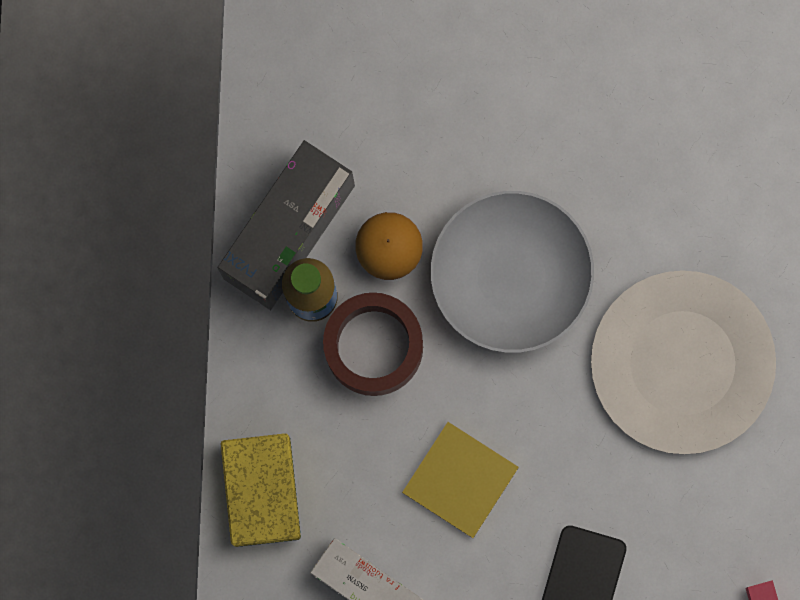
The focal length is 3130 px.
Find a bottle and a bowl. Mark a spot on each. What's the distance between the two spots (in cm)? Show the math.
Bottle: pixel (309, 289), depth ≈ 317.7 cm
Bowl: pixel (512, 271), depth ≈ 331.8 cm
Difference in the image plane ≈ 21.2 cm
Depth difference = 331.8 − 317.7 = 14.1 cm
Total distance = √(difference in the image plane² + depth difference²) = √(21.2² + 14.1²) = 25.5 cm
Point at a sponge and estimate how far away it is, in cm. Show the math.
Pixel: (260, 490)
Edges: (255, 437), (266, 543)
Apparent span = √((266 − 255)² + (543 − 437)²) = 107 px
Physical span ≈ 11.0 cm
Depth = focal length × physical span ÷ apparent span = 3130 × 11.0 ÷ 107 = 321.8 cm
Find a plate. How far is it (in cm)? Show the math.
Pixel: (683, 362)
Edges: (591, 362), (775, 362)
Apparent span = 775 − 591 = 184 px
Physical span ≈ 19.3 cm
Depth = focal length × physical span ÷ apparent span = 3130 × 19.3 ÷ 184 = 328.3 cm
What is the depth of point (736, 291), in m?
3.300
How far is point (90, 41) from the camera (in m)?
4.079
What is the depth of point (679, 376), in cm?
330.0
